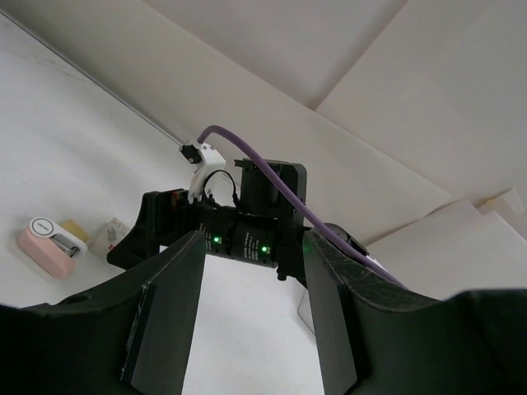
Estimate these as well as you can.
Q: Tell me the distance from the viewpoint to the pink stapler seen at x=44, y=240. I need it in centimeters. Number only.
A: 33.8
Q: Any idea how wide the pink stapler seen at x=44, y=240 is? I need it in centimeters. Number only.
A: 5.8
